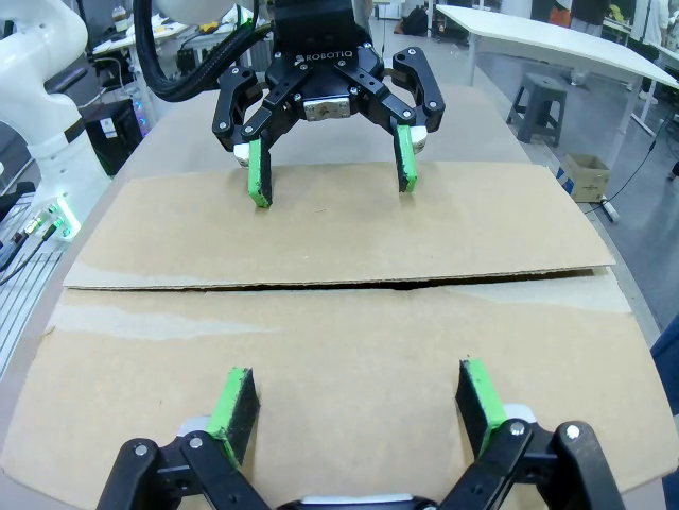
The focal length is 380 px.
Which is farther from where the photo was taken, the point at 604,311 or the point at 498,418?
the point at 604,311

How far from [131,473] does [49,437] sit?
0.101m

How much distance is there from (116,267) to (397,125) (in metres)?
0.196

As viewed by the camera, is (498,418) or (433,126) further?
(433,126)

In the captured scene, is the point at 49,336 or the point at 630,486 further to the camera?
the point at 49,336

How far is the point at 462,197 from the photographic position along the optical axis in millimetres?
245

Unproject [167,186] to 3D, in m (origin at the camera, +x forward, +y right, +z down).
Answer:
(0.272, -0.133, -0.059)

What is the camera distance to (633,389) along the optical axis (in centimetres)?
13.8

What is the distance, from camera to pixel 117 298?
0.653ft

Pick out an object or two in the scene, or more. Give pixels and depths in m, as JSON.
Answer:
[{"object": "small carton", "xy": [586, 175], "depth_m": 1.631}]

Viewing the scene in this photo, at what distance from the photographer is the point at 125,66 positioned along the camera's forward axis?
203.7 centimetres

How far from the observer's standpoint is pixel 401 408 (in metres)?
0.145

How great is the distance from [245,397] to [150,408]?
54 millimetres

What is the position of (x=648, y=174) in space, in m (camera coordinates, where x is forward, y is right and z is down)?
(2.018, 2.153, -0.613)

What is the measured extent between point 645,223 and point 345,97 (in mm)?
2228

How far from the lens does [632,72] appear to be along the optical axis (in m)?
1.055

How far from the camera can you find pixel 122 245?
226mm

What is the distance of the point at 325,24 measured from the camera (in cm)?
21.8
